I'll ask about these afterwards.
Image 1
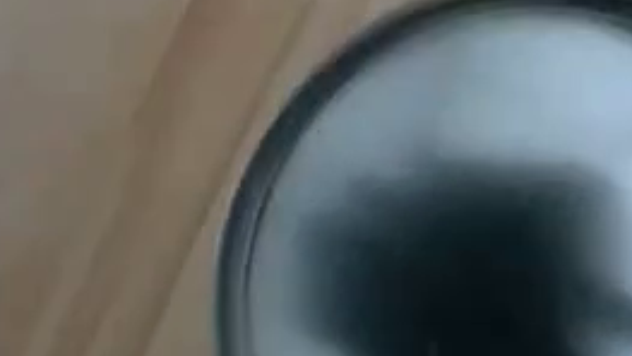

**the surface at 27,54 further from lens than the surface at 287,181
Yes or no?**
Yes

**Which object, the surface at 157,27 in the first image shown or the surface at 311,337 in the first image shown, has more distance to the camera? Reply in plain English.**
Comparing the surface at 157,27 in the first image shown with the surface at 311,337 in the first image shown, the object at greater depth is the surface at 157,27 in the first image shown.

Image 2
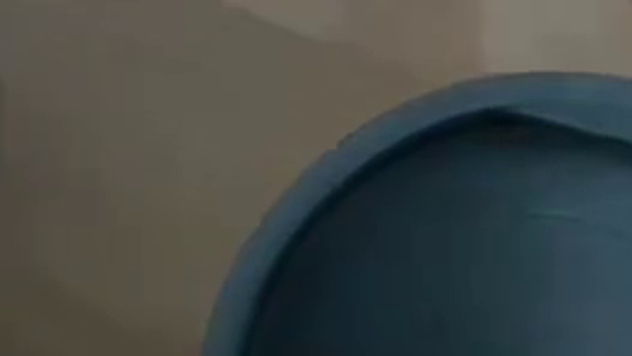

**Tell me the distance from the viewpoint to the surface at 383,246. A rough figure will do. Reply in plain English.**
The depth at the surface at 383,246 is 73 millimeters.

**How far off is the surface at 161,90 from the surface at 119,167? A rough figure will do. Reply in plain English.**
The estimated distance from the surface at 161,90 to the surface at 119,167 is 18 millimeters.

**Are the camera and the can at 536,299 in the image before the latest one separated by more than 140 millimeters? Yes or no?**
No

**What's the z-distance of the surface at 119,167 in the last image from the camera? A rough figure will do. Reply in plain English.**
As far as I can tell, the surface at 119,167 in the last image is 170 millimeters from the camera.

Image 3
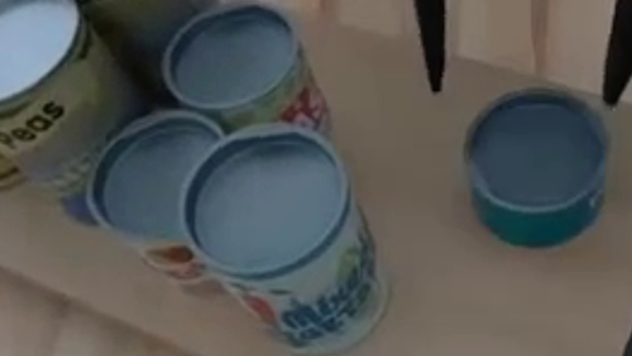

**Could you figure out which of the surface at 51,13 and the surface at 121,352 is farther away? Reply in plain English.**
Out of the surface at 51,13 and the surface at 121,352, the one further from the camera is the surface at 121,352.

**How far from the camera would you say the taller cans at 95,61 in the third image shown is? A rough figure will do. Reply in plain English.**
The depth of the taller cans at 95,61 in the third image shown is 357 millimeters.

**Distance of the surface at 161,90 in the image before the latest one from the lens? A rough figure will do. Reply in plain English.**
From the lens, the surface at 161,90 in the image before the latest one is about 173 millimeters away.

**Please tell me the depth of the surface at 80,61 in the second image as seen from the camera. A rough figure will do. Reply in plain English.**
The surface at 80,61 in the second image has a depth from the camera of 177 millimeters.

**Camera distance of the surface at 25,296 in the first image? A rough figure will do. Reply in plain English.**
The z-distance from the camera to the surface at 25,296 in the first image is 180 millimeters.

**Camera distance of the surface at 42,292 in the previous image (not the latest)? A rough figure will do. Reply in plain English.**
The distance from the camera to the surface at 42,292 in the previous image (not the latest) is 165 millimeters.

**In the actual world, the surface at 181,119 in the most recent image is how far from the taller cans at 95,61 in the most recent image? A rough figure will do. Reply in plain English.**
The straight-line distance between the surface at 181,119 in the most recent image and the taller cans at 95,61 in the most recent image is 41 millimeters.

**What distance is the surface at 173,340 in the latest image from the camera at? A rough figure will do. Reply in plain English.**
As far as I can tell, the surface at 173,340 in the latest image is 365 millimeters from the camera.

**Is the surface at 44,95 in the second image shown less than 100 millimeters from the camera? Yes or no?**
No

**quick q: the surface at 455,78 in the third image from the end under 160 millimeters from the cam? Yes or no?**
Yes

